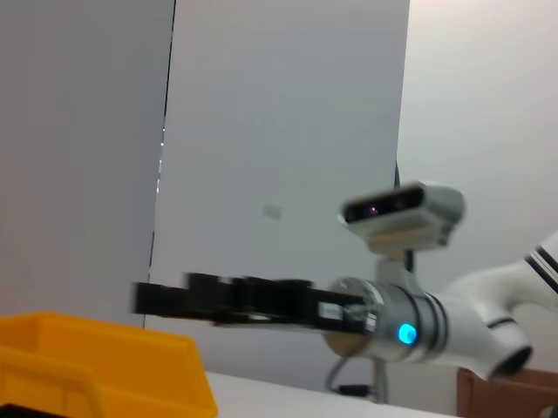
please estimate depth for the yellow trash can at pixel [105, 366]
Use cm.
52.9 cm.
Would the surface at [543, 21] be more than 120 cm from the camera in this shot?
Yes.
How much further from the lens than the surface at [158, 139] is the surface at [472, 199], in cm?
172.2 cm.
